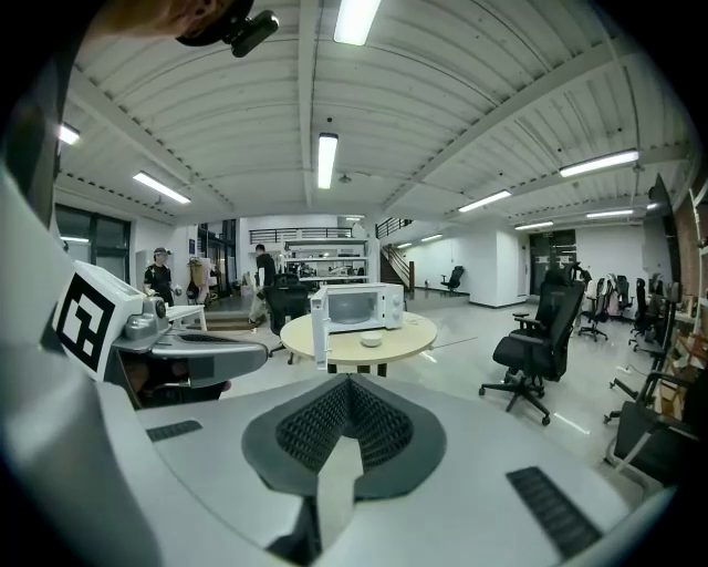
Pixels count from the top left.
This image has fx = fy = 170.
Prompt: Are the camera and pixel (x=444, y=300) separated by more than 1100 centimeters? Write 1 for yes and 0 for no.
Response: 0

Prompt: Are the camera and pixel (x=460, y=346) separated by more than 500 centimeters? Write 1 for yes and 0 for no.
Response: 0

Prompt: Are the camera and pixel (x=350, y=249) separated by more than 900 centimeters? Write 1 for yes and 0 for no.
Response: 0

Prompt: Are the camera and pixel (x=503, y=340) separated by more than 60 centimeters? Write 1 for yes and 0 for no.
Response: 1

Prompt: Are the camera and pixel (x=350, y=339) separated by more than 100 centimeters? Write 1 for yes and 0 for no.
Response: 0

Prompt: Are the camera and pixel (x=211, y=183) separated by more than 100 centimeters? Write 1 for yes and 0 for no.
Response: 1

